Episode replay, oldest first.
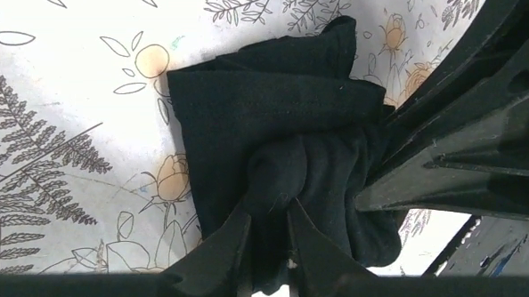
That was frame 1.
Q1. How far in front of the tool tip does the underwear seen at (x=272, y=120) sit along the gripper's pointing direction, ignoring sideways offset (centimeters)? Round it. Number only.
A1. 2

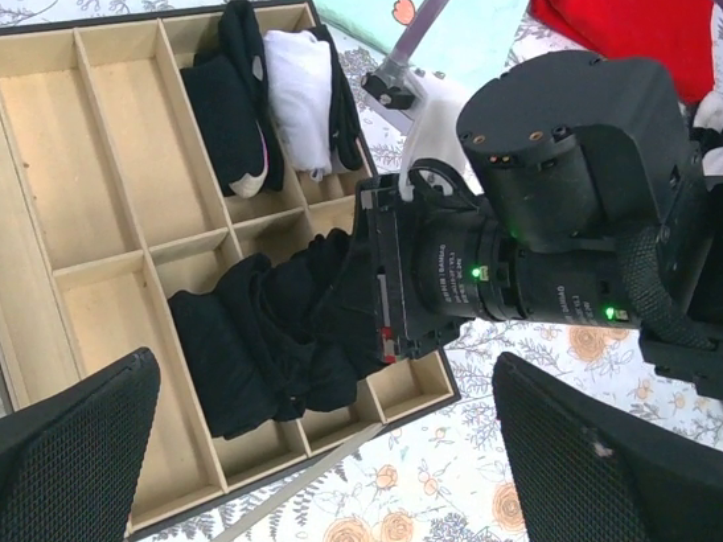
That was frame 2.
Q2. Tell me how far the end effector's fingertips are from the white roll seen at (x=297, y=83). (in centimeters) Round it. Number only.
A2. 29

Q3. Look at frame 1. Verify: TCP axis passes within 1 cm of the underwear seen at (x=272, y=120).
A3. no

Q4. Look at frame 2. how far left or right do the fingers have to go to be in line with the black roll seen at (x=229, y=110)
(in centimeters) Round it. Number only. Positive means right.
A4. -7

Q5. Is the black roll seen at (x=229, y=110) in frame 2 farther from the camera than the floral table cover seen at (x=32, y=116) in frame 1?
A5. yes

